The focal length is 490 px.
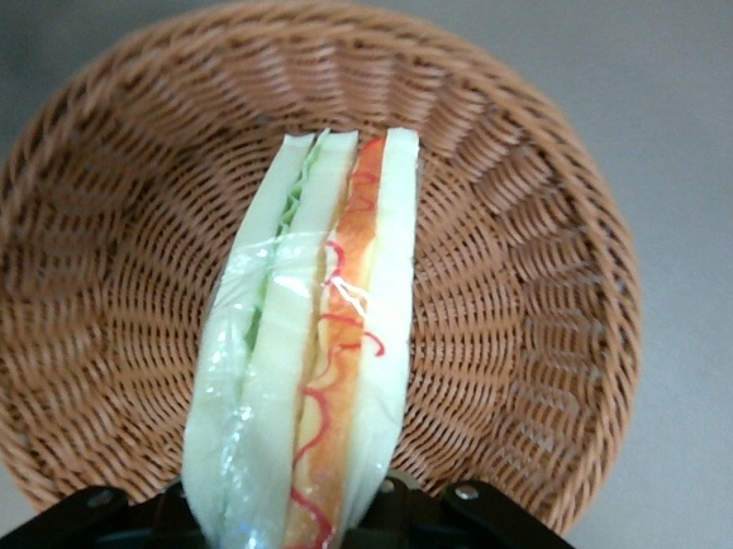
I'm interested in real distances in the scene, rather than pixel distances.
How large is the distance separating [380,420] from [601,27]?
0.226 meters

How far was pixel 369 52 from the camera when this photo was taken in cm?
19.5

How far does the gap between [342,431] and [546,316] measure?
0.524 ft

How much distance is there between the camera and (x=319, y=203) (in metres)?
0.149

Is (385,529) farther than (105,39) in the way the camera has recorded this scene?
No

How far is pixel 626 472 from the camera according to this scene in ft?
0.918

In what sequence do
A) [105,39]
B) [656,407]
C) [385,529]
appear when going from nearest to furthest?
[385,529] → [105,39] → [656,407]

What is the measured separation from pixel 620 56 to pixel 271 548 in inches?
10.19

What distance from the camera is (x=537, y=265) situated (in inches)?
9.13

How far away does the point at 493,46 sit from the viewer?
24.0 centimetres

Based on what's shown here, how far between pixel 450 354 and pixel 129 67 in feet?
0.621

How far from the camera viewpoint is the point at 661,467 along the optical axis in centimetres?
27.9

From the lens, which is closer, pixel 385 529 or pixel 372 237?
pixel 385 529

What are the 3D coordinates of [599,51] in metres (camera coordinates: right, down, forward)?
(0.113, -0.108, 0.240)

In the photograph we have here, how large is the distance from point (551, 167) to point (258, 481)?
0.536ft

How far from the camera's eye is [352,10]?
0.187 m

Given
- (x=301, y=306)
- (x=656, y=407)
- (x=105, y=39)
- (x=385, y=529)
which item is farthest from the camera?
(x=656, y=407)

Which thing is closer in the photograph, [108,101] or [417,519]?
[417,519]

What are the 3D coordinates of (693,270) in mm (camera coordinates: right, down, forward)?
(172, -2, 259)

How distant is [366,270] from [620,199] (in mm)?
181

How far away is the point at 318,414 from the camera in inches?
4.31

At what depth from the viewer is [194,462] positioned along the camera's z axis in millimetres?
105

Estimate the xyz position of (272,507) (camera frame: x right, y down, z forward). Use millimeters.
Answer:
(-19, 48, 99)
